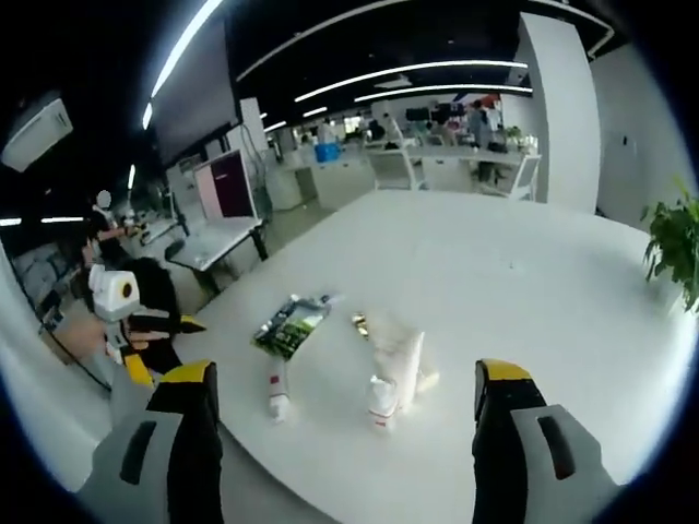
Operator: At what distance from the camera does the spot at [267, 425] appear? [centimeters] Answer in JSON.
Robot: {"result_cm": 27.7}
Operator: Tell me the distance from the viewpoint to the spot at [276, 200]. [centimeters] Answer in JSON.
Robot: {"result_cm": 382.9}
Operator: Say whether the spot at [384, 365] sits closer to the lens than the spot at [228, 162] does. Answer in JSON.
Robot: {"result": true}
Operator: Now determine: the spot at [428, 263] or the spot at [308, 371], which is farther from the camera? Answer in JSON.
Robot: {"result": "spot at [428, 263]"}
